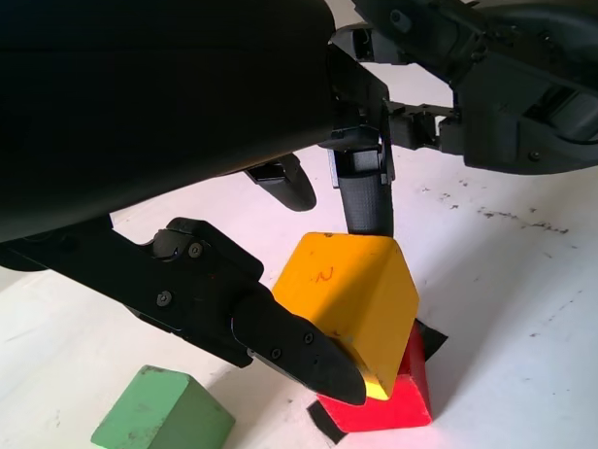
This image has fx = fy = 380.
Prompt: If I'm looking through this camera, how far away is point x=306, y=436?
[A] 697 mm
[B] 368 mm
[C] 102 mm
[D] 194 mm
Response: D

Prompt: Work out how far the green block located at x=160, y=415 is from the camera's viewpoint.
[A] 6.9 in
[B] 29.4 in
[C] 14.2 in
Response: A

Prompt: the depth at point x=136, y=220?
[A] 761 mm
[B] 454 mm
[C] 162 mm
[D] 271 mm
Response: B

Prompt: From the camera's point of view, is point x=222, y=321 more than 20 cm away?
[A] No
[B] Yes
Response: A

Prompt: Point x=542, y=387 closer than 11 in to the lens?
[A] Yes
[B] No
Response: A

